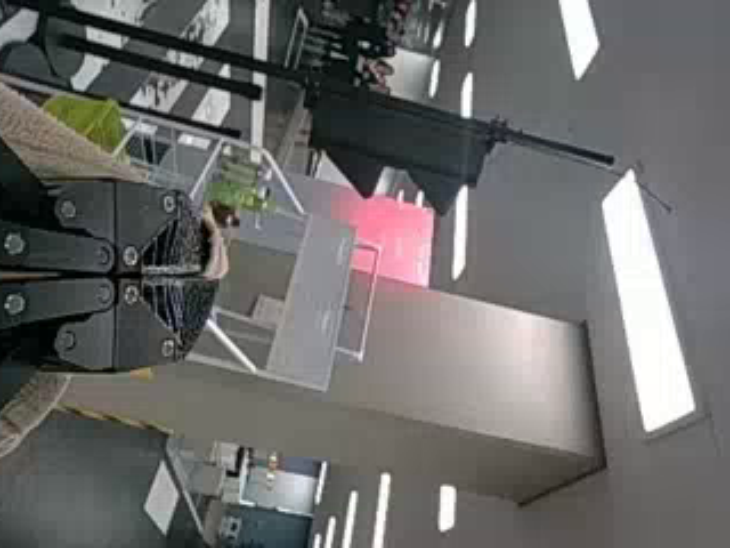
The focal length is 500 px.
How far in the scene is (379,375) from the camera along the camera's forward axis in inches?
82.69

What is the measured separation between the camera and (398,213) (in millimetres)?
2757

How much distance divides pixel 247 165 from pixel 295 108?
754.2cm

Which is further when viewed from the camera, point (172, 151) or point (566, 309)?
point (566, 309)

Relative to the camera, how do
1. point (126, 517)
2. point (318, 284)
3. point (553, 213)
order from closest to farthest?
1. point (318, 284)
2. point (553, 213)
3. point (126, 517)

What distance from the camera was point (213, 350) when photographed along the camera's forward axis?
2.052 metres

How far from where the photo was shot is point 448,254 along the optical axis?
573.4cm

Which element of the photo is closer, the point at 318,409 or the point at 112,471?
the point at 318,409

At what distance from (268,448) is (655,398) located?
1.811m

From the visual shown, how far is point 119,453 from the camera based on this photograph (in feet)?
14.416

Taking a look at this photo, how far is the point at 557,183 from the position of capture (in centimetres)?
331.3

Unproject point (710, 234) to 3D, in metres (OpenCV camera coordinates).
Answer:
(1.283, -0.149, 1.774)

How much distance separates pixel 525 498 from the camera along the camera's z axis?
8.522 ft

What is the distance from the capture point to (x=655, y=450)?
1792 mm

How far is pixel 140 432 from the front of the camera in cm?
484.0

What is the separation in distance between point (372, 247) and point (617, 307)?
3.860 ft

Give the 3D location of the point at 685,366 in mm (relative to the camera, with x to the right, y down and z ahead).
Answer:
(1138, 328, 1702)

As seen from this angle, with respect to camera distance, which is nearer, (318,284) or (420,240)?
(318,284)

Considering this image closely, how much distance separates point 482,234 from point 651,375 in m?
2.981

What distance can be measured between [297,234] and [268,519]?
32.988 ft

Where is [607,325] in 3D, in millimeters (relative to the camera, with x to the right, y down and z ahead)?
(1155, 244, 2302)

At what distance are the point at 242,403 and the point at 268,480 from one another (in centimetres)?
944.1

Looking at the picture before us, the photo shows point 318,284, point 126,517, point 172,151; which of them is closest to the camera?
point 318,284
